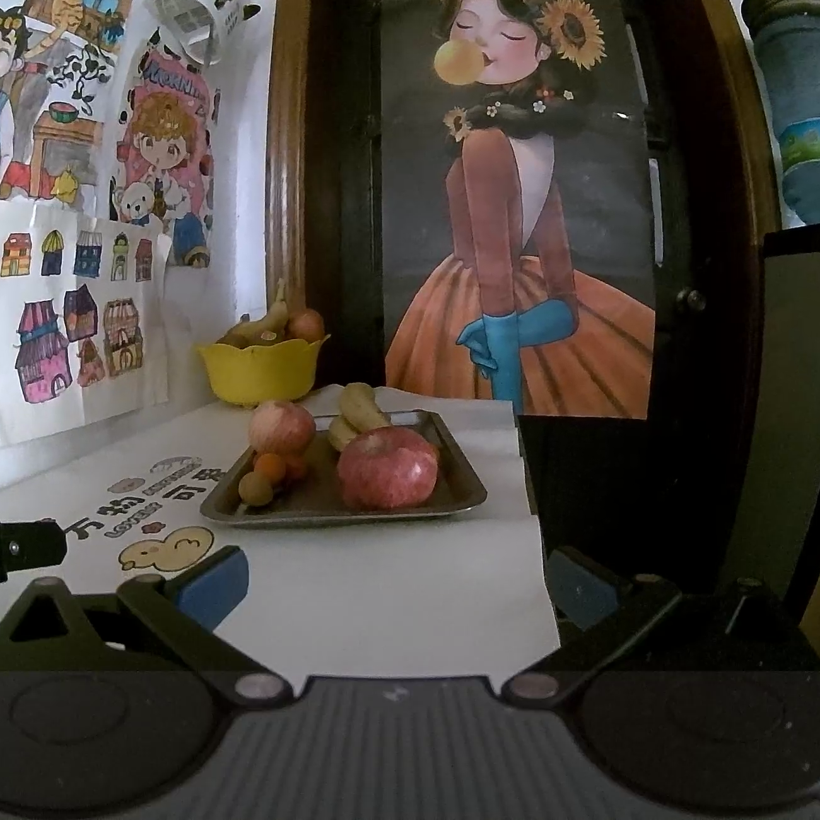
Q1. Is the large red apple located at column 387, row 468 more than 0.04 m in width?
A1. yes

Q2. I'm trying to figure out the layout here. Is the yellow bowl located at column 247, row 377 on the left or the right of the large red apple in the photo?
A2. left

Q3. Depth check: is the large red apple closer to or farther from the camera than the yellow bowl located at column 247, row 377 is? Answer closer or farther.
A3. closer

